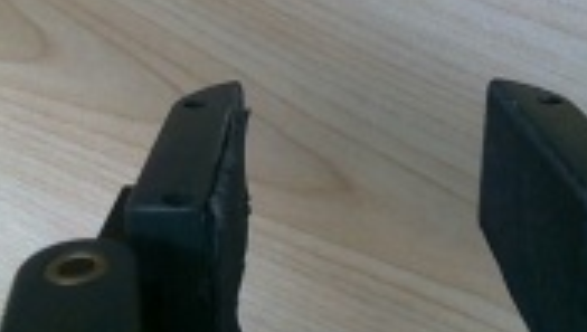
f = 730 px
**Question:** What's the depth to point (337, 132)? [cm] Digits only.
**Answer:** 17.2

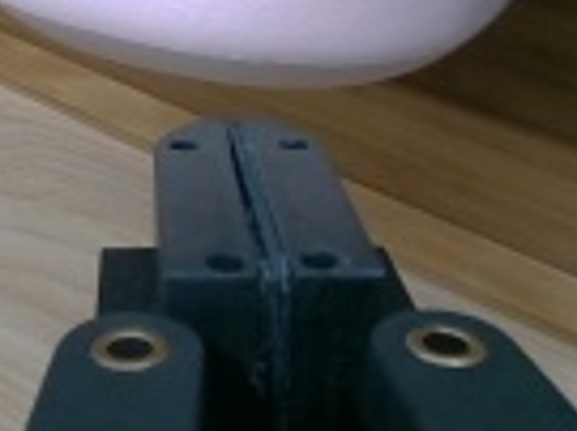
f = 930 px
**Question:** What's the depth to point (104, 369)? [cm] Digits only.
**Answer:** 6.8

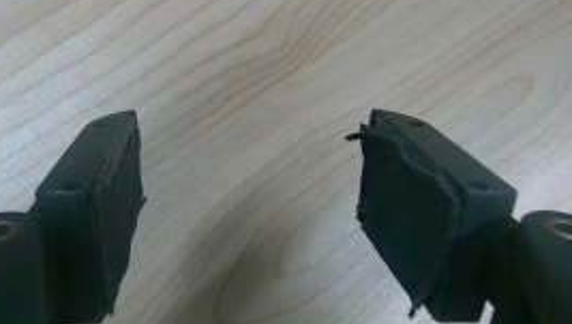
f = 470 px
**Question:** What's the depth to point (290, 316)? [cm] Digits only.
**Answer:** 13.0

